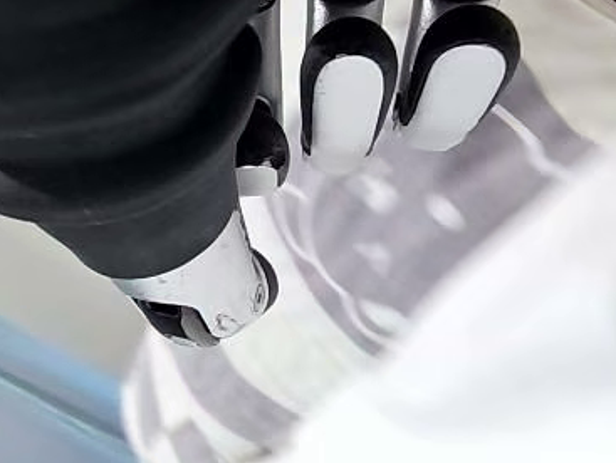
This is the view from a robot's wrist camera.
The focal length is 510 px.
Question: please estimate depth for the spot at pixel 589,242
Answer: About 17.6cm

Question: If you measured from the camera, would the spot at pixel 230,138 or the spot at pixel 326,62 be closer?
Answer: The spot at pixel 230,138

Question: Is it more than 10cm from the camera to the spot at pixel 173,153? Reply YES or NO.
Answer: NO

Question: How far away does the spot at pixel 354,99 sit from the point where this was shot?
Answer: About 10.5cm

Question: how far away is the spot at pixel 353,62 from the camera in this shot
Answer: About 9.7cm

